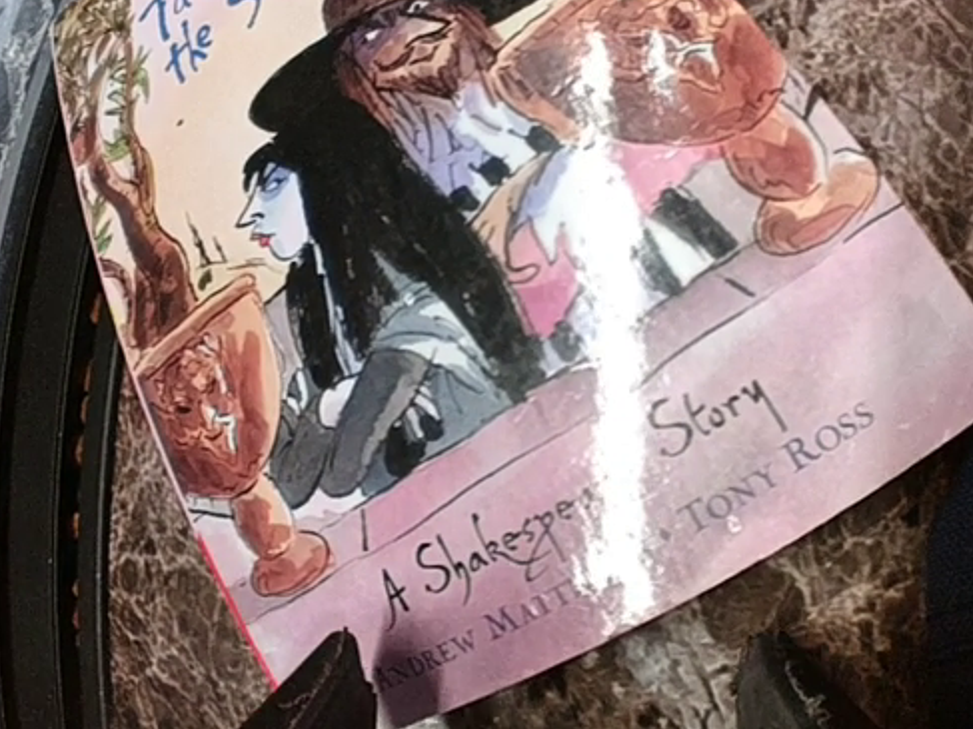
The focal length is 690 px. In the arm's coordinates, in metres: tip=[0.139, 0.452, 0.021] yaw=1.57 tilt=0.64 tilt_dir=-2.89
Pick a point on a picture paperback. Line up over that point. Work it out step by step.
Picture paperback: pixel (514, 246)
Going straight down, the gripper lands at: (557, 674)
Error right in the image ≈ -0.005 m
Error up in the image ≈ 0.064 m
Image right, in the arm's axes = (cos(yaw), sin(yaw)) = (cos(1.57), sin(1.57)) = (0.001, 1.000)
Image up, in the arm's axes = (-sin(yaw), cos(yaw)) = (-1.000, 0.001)
Move = error right × image right + error up × image up = -0.005 × (0.001, 1.000) + 0.064 × (-1.000, 0.001) = (-0.064, -0.005) m
New position = tip + move = (0.139, 0.452) + (-0.064, -0.005) = (0.075, 0.447) m
Distance to move = √((-0.064)² + (-0.005)²) = 0.064 m
Lined up before moving (within 0.02 m)? 0.064 ≥ 0.02, so no
